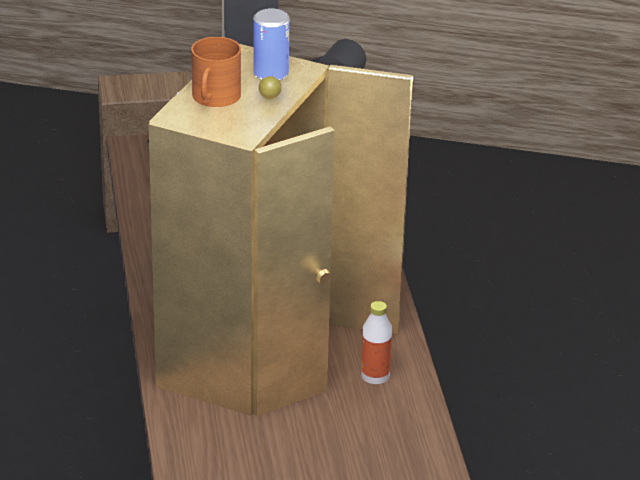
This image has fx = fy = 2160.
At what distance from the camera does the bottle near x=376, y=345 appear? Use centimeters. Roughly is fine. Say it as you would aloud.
Four hundred eighteen centimetres

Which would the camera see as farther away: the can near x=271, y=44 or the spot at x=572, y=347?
The spot at x=572, y=347

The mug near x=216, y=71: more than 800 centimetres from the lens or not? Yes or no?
No

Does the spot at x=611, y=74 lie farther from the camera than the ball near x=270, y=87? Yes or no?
Yes

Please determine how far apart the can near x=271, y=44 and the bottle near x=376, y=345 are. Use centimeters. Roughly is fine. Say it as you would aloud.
Sixty-four centimetres

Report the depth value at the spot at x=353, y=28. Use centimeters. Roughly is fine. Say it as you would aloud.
Six hundred sixty-four centimetres

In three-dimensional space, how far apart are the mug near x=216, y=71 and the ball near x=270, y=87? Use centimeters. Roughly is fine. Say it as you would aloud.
Eleven centimetres

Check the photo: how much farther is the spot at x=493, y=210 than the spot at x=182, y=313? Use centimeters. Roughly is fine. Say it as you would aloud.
Two hundred thirty-nine centimetres

